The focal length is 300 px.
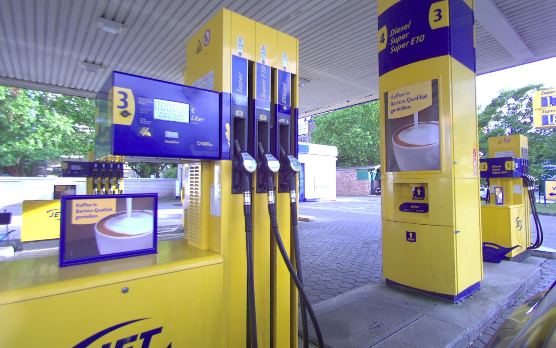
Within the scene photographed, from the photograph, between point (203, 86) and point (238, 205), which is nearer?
point (203, 86)

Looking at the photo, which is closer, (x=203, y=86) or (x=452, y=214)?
(x=203, y=86)

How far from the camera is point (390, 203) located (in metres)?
3.73

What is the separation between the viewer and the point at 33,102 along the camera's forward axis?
97.2ft

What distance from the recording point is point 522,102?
79.6ft

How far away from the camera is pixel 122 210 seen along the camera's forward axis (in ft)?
24.6

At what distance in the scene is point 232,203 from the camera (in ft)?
67.5

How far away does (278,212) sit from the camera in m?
10.6

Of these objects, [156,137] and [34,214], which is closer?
[156,137]

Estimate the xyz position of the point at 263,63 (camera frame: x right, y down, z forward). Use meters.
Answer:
(-0.08, -0.56, 1.56)

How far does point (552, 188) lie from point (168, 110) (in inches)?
963

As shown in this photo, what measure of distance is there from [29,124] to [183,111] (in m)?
39.1

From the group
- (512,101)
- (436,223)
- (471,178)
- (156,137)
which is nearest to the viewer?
(156,137)

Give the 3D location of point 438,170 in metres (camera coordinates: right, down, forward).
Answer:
(1.78, -0.04, 3.29)

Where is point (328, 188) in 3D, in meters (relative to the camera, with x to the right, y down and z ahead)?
(4.27, 1.13, 25.09)

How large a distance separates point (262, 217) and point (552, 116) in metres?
17.2

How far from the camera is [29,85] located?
10.1 m

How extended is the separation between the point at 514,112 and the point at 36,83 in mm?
31300

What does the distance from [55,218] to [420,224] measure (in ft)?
36.1

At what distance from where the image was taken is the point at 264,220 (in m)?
10.5

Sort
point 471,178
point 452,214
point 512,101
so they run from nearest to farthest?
point 471,178 < point 452,214 < point 512,101

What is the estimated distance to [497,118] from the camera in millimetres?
23337

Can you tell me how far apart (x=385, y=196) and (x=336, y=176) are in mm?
22199
